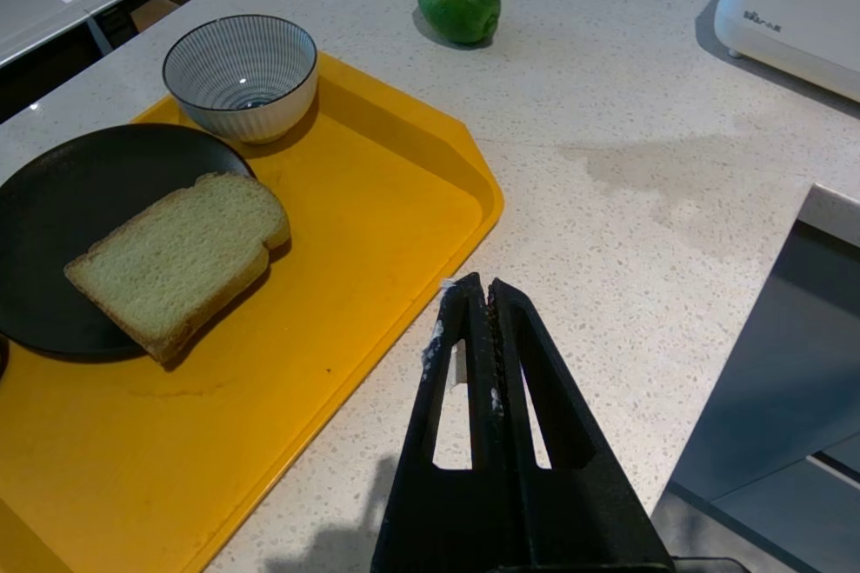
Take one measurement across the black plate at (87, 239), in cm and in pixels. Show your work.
Actual size ≈ 19.3 cm
Endpoints: (21, 344), (161, 124)
Size in the image = √((161 − 21)² + (344 − 124)²) = 261 px
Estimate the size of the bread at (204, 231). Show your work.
Actual size ≈ 13.2 cm
Endpoints: (112, 318), (257, 182)
Size in the image = √((257 − 112)² + (318 − 182)²) = 199 px
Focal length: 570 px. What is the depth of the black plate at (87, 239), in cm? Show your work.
Distance = focal length × actual size / size in the image = 570 × 19.3 / 261 = 42.1 cm
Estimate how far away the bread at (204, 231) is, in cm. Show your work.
Distance = focal length × actual size / size in the image = 570 × 13.2 / 199 = 37.8 cm
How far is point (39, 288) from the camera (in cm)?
39.3
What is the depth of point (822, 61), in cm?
47.9
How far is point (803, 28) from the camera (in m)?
0.472
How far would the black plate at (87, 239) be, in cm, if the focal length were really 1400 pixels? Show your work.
Distance = focal length × actual size / size in the image = 1400 × 19.3 / 261 = 103.5 cm
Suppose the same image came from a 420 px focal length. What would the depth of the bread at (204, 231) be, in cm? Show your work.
Distance = focal length × actual size / size in the image = 420 × 13.2 / 199 = 27.9 cm
